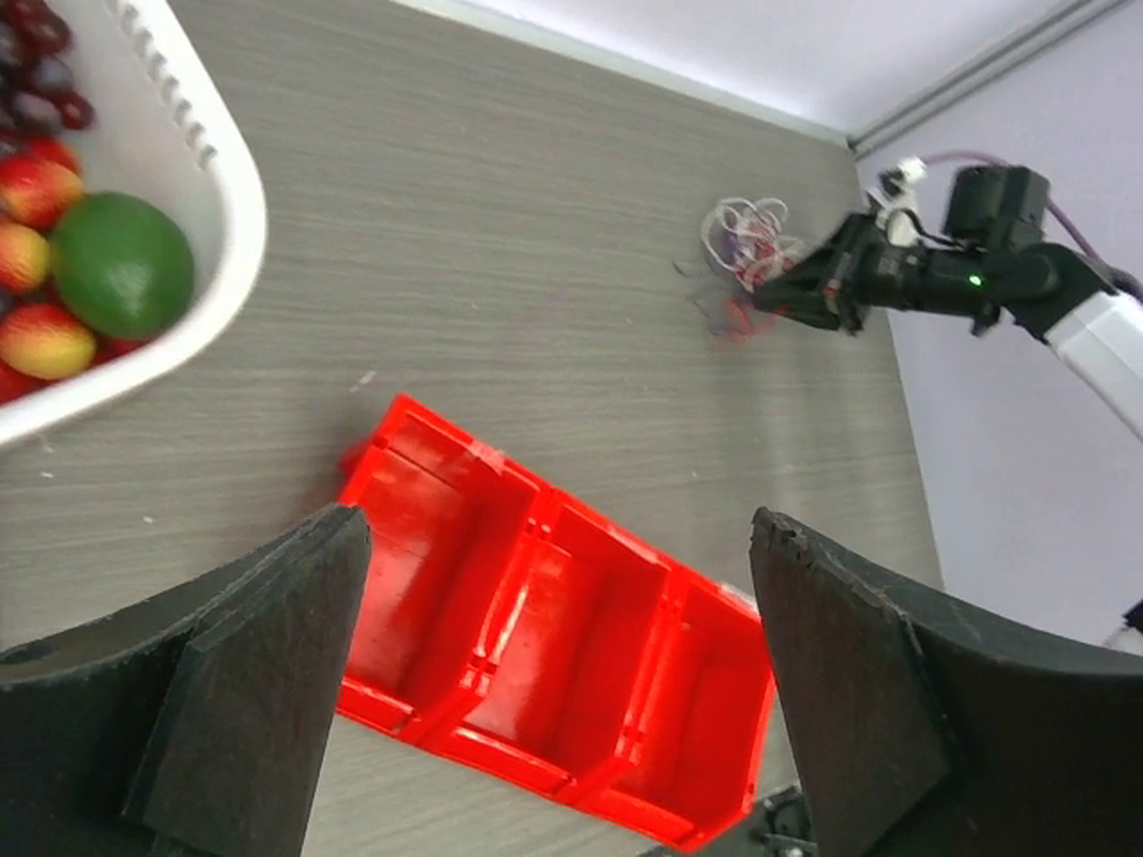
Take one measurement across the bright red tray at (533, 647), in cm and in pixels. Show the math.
Real size ~ 18.0 cm
Edge pixels: (467, 764), (612, 524)
Size in the image = sqrt((612 - 467)**2 + (764 - 524)**2) = 280 px
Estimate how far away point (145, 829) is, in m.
0.072
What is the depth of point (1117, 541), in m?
0.731
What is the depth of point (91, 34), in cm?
35.3
